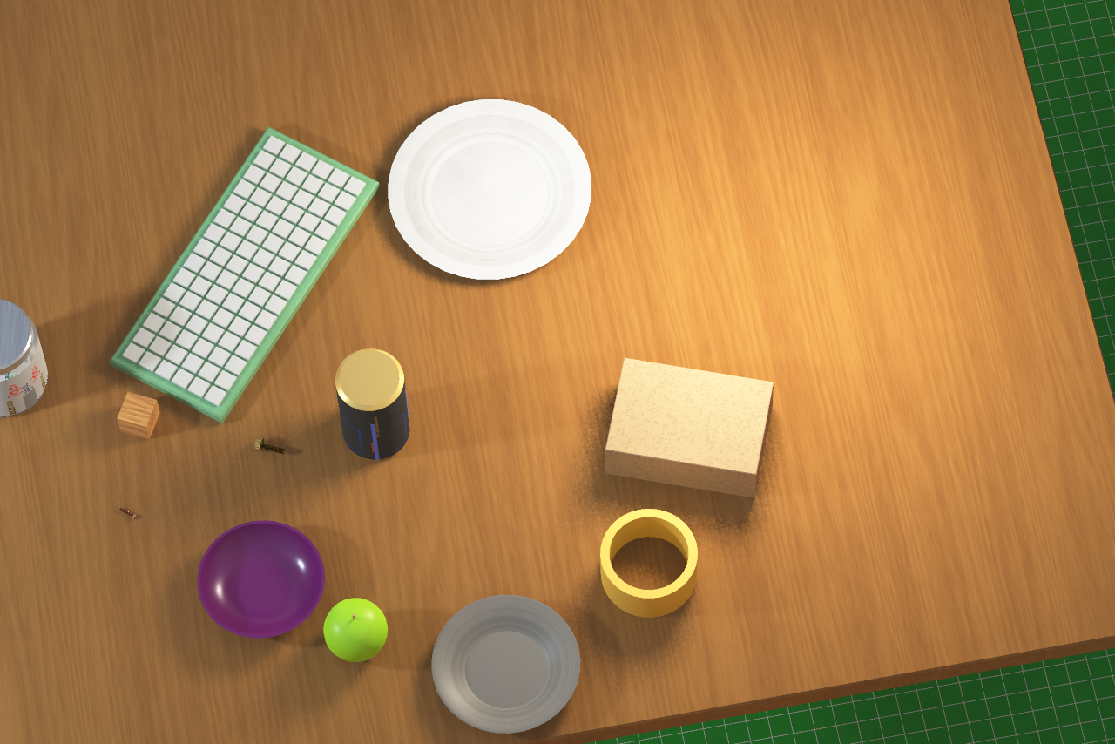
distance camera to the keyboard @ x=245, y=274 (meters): 4.49
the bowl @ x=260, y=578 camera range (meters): 4.36
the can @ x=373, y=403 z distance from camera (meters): 4.31
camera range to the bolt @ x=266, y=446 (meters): 4.42
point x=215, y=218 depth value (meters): 4.52
